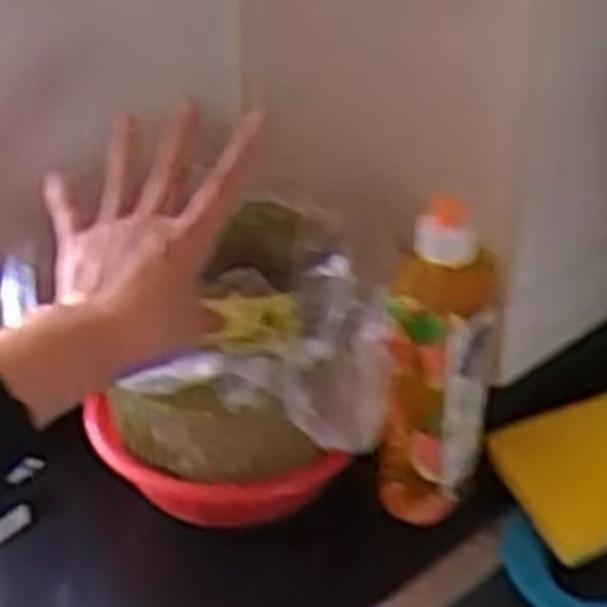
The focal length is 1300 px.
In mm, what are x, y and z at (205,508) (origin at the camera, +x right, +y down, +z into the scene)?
(-59, 122, 774)

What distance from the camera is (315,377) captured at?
0.720 m

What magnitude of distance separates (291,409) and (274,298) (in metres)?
0.144

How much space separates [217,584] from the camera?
83.7 centimetres

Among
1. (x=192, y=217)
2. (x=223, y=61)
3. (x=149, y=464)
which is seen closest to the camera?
(x=192, y=217)

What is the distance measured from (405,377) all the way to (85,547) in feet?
0.797

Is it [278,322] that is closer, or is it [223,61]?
[278,322]

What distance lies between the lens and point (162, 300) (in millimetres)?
681

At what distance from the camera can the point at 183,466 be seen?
0.784 m

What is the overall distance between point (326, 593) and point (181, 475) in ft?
0.425

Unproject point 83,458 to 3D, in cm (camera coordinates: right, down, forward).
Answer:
(-14.1, 9.9, 83.3)

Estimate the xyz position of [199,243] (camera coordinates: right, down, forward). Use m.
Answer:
(-0.054, -0.031, 0.673)

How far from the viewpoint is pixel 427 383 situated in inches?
29.45

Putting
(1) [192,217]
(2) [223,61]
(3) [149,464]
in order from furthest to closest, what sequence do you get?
(2) [223,61], (3) [149,464], (1) [192,217]

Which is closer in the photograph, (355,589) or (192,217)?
(192,217)

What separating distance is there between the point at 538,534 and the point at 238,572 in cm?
19.4

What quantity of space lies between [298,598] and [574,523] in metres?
0.183

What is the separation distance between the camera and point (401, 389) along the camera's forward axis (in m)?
0.759

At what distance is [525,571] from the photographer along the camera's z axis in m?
0.783

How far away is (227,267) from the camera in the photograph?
2.760 feet

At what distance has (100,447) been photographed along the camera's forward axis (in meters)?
0.776

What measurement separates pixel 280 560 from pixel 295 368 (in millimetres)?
178

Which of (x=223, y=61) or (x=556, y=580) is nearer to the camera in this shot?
(x=556, y=580)
